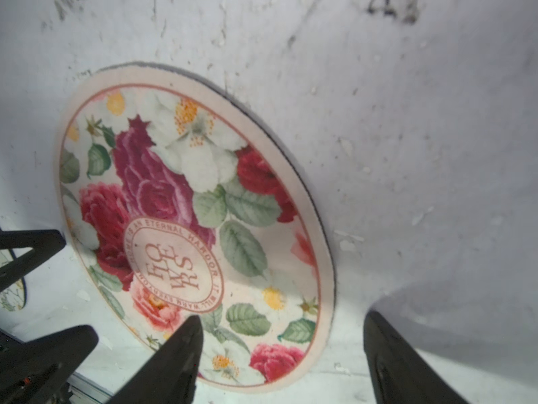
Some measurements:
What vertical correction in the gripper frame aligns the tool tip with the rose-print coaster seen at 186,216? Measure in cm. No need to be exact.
up 3 cm

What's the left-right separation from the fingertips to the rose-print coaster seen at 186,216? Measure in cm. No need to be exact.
left 5 cm

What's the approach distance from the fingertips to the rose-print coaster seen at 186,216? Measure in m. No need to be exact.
0.03 m

